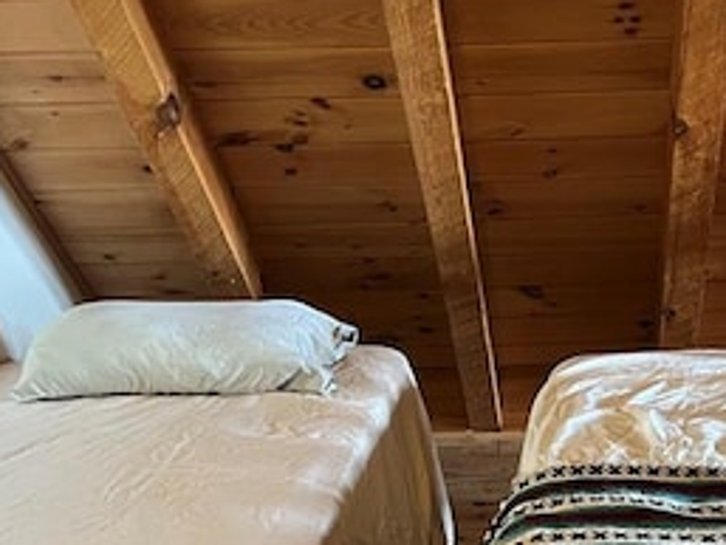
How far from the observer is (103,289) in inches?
128

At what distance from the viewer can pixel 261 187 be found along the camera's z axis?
284cm

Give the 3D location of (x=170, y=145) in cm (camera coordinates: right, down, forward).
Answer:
(-39, -27, 253)

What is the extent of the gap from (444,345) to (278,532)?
58.3 inches

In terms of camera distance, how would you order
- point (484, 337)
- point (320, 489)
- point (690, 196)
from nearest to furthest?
point (320, 489) < point (690, 196) < point (484, 337)

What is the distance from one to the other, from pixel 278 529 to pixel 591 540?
2.03 ft

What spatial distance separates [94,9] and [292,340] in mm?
777

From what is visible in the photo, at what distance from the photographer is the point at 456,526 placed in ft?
10.9

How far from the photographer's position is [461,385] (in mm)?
3342

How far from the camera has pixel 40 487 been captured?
2.16 meters

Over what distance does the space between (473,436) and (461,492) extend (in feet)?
0.60

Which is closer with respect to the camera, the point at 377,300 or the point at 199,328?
the point at 199,328

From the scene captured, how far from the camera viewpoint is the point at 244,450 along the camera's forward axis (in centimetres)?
222

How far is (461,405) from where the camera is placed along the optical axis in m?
3.52

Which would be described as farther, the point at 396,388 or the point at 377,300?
the point at 377,300

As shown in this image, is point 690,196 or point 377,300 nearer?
point 690,196

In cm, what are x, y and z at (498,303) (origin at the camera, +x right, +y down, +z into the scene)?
(37, 8, 311)

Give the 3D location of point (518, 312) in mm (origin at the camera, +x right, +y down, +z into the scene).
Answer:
(429, 109, 3142)

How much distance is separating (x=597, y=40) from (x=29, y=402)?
1427 mm

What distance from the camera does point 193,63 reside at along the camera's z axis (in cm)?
251

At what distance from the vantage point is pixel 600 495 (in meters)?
1.57

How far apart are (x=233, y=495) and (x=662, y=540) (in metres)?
0.84

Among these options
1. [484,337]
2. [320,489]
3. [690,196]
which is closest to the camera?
[320,489]
